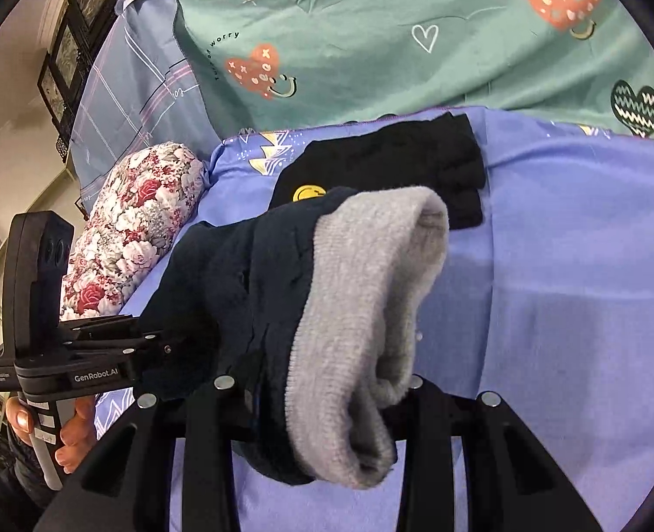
The z-distance from the camera to the grey ribbed waistband at column 367, row 307 is 0.078 metres.
The z-distance from the camera to the floral pillow at column 137, row 224 is 0.467 metres.
Point column 335, row 328 has a depth from the camera of 0.079 metres.
The z-distance from the camera to point column 271, row 110 is 0.517 metres.
In camera coordinates, point column 311, row 163 has a depth of 0.348 metres.
Of point column 341, row 78 and point column 418, row 395, the one nearer the lens is point column 418, row 395.
